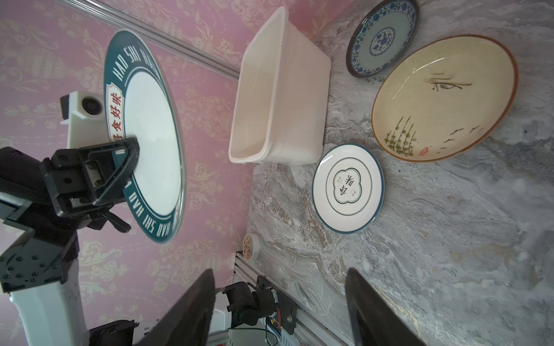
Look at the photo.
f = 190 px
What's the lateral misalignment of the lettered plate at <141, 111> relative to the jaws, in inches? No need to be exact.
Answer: left: 5 inches
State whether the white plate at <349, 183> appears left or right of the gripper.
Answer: right
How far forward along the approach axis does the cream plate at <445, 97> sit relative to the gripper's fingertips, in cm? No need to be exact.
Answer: 25 centimeters
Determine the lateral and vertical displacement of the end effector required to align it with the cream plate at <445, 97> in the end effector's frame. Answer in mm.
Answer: right: 258 millimeters and up: 47 millimeters
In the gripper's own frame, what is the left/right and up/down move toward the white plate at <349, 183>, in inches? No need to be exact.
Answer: right: 6 inches and down: 5 inches
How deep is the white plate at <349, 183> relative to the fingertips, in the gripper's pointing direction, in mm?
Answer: 304 millimeters
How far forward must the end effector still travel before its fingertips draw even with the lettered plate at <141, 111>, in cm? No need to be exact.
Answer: 14 centimeters
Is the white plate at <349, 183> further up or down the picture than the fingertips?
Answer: up
